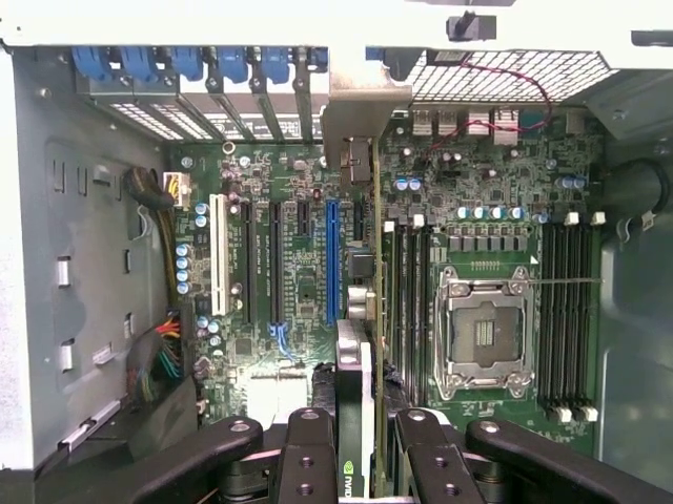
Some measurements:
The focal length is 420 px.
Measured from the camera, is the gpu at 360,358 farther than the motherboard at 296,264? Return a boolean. false
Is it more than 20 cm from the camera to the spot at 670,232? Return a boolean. true
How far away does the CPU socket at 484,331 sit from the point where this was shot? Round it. 31 cm
